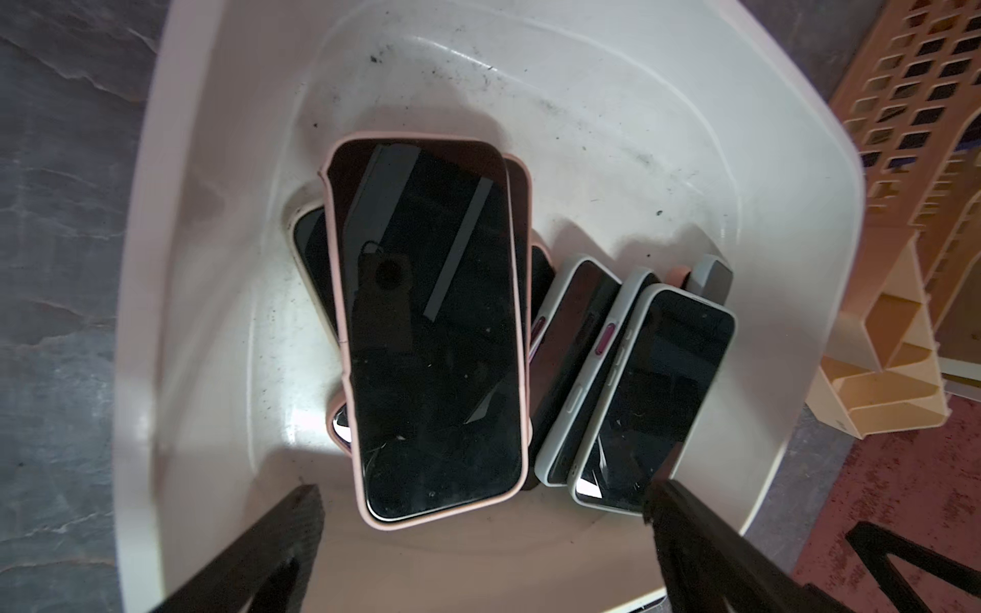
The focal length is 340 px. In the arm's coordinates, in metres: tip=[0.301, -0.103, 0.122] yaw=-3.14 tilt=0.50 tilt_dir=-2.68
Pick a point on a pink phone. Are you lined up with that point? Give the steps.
Pink phone: at (417, 203)
Spot straight below the gripper: (427, 400)
Gap right in the picture ~ 0.003 m
Gap up in the picture ~ 0.075 m
Picture right, in the arm's axes = (cos(yaw), sin(yaw)) = (cos(-3.14), sin(-3.14)) = (-1.000, -0.002)
Picture up, in the arm's axes = (-sin(yaw), cos(yaw)) = (0.002, -1.000)
Move = gap right * picture right + gap up * picture up = 0.003 * (-1.000, -0.002) + 0.075 * (0.002, -1.000) = (-0.003, -0.075) m
Target = tip + move = (0.301, -0.103) + (-0.003, -0.075) = (0.298, -0.178) m
Distance to move = sqrt((-0.003)**2 + (-0.075)**2) = 0.075 m
Lined up (within 0.02 m)? 0.075 >= 0.02, so no
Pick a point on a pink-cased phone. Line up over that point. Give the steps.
Pink-cased phone: at (434, 516)
Spot straight below the gripper: (427, 400)
Gap right in the picture ~ -0.002 m
Gap up in the picture ~ -0.047 m
Picture right, in the arm's axes = (cos(yaw), sin(yaw)) = (cos(-3.14), sin(-3.14)) = (-1.000, -0.002)
Picture up, in the arm's axes = (-sin(yaw), cos(yaw)) = (0.002, -1.000)
Move = gap right * picture right + gap up * picture up = -0.002 * (-1.000, -0.002) + (-0.047) * (0.002, -1.000) = (0.002, 0.047) m
Target = tip + move = (0.301, -0.103) + (0.002, 0.047) = (0.303, -0.056) m
Distance to move = sqrt(0.002**2 + 0.047**2) = 0.047 m
Already lined up (within 0.02 m)? 0.047 >= 0.02, so no
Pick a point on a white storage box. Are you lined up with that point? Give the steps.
White storage box: at (682, 147)
Spot straight below the gripper: (427, 400)
Gap right in the picture ~ 0.192 m
Gap up in the picture ~ 0.110 m
Picture right, in the arm's axes = (cos(yaw), sin(yaw)) = (cos(-3.14), sin(-3.14)) = (-1.000, -0.002)
Picture up, in the arm's axes = (-sin(yaw), cos(yaw)) = (0.002, -1.000)
Move = gap right * picture right + gap up * picture up = 0.192 * (-1.000, -0.002) + 0.110 * (0.002, -1.000) = (-0.192, -0.110) m
Target = tip + move = (0.301, -0.103) + (-0.192, -0.110) = (0.109, -0.213) m
Distance to move = sqrt((-0.192)**2 + (-0.110)**2) = 0.221 m
Lined up (within 0.02 m)? 0.221 >= 0.02, so no
